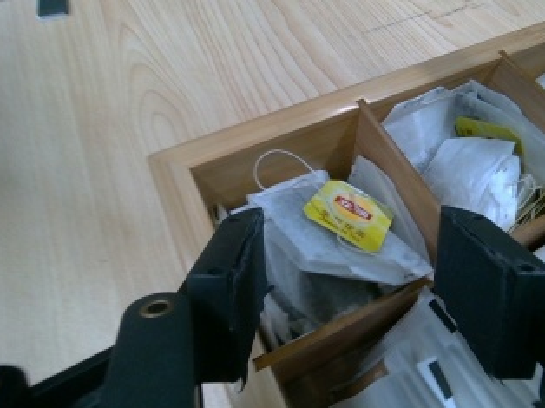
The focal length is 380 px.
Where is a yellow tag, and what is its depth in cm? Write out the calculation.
Location: (348, 214)
Edge pixels: (314, 192), (385, 235)
Size in pixels = sqrt((385 - 314)^2 + (235 - 192)^2) = 83 px
Actual size ≈ 2.9 cm
Depth = focal length * actual size / size in pixels = 380 * 2.9 / 83 = 13.3 cm
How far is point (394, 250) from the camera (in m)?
0.12
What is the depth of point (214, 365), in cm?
7.1
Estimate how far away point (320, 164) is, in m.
0.16
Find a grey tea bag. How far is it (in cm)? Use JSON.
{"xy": [316, 252], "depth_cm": 11.5}
